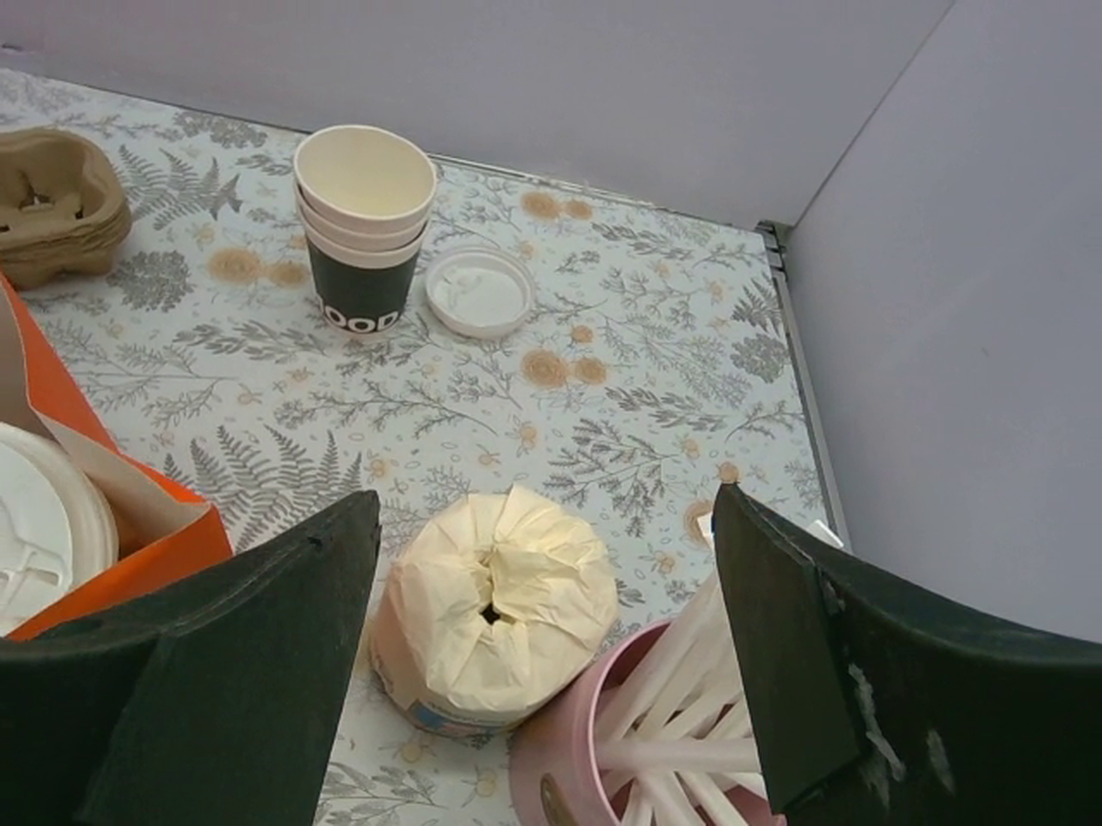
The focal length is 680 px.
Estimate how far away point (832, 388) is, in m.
0.653
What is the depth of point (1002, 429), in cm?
46.2
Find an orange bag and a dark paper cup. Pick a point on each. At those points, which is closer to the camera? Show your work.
Orange bag: pixel (185, 551), depth ~ 18.5 cm
Dark paper cup: pixel (362, 288), depth ~ 47.3 cm
Compare the depths: 18.5 < 47.3
Closer: orange bag
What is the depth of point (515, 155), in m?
0.696
